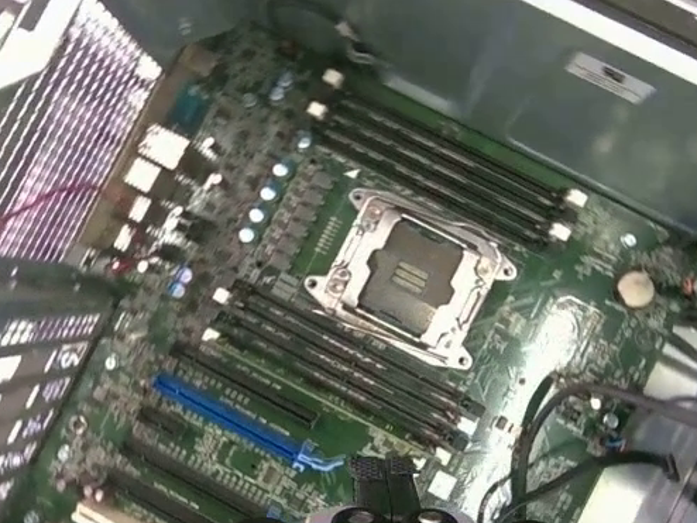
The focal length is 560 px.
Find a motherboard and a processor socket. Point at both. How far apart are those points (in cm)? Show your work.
Motherboard: pixel (374, 278), depth ~ 31.2 cm
Processor socket: pixel (411, 278), depth ~ 31.2 cm
Gap across the image ~ 2.1 cm
Depth gap = 31.2 - 31.2 = 0.0 cm
Total distance = sqrt(gap across the image**2 + depth gap**2) = sqrt(2.1**2 + 0.0**2) = 2.1 cm
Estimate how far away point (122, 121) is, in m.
0.276
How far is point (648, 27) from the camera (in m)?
0.166
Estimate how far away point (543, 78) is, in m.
0.225
